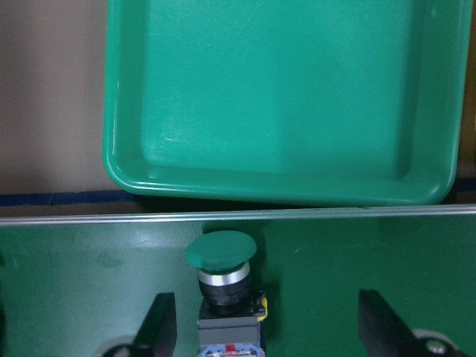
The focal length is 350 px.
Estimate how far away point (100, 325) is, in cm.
21.7
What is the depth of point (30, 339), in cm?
22.0
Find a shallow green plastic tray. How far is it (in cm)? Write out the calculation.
Location: (323, 102)
Edges: (105, 102), (461, 102)
Apparent size = 461 - 105 = 356 px
Actual size ≈ 24.7 cm
Distance = focal length * actual size / apparent size = 350 * 24.7 / 356 = 24.3 cm
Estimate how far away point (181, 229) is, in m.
0.21
